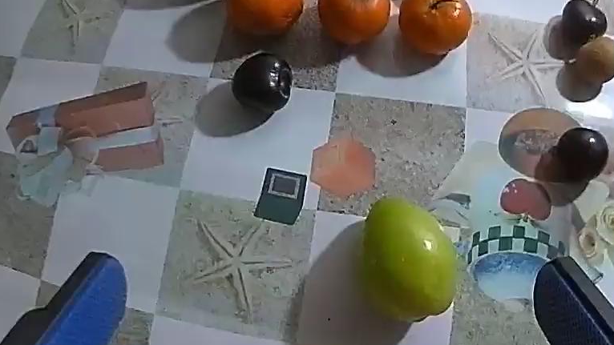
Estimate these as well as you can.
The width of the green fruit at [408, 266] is 3.8 cm.
